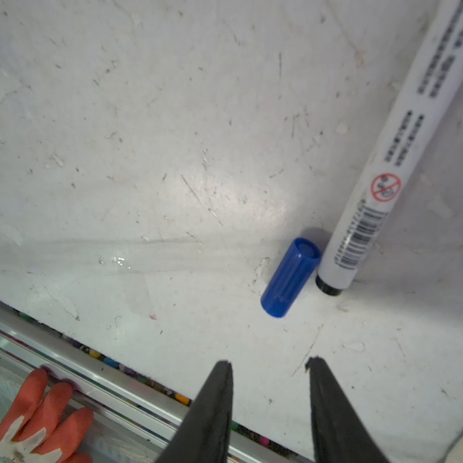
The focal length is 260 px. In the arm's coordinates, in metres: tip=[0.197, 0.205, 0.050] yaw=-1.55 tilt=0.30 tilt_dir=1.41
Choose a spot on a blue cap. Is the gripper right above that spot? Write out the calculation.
Blue cap: pixel (301, 259)
Spot straight below the gripper: (291, 306)
Error right in the picture ≈ 0.006 m
Error up in the picture ≈ 0.033 m
Picture right, in the arm's axes = (cos(yaw), sin(yaw)) = (cos(-1.55), sin(-1.55)) = (0.021, -1.000)
Picture up, in the arm's axes = (-sin(yaw), cos(yaw)) = (1.000, 0.021)
Move = error right × picture right + error up × picture up = 0.006 × (0.021, -1.000) + 0.033 × (1.000, 0.021) = (0.033, -0.005) m
Target = tip + move = (0.197, 0.205) + (0.033, -0.005) = (0.230, 0.200) m
Length of the move = √(0.033² + (-0.005)²) = 0.033 m
Lined up (within 0.02 m)? 0.033 ≥ 0.02, so no
